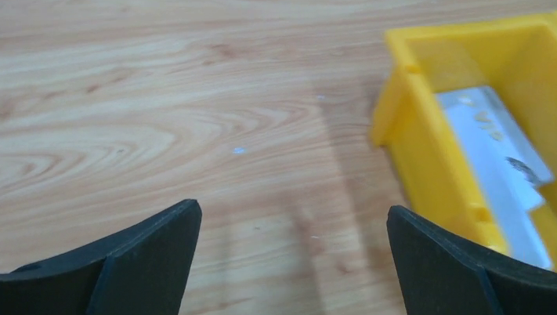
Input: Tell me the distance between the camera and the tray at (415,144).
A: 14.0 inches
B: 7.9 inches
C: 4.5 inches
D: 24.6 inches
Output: B
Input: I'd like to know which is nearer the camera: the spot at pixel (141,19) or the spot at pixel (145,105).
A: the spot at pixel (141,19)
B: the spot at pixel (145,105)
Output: B
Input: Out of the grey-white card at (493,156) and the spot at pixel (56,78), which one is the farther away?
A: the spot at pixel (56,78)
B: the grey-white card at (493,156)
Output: A
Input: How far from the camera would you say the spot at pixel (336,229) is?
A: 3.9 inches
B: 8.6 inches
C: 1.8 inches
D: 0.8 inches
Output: B
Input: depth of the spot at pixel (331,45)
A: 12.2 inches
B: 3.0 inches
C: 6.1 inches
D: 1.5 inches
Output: A
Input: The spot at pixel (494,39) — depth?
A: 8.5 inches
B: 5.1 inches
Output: A
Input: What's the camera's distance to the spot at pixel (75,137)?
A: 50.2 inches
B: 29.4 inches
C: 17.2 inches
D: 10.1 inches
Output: D
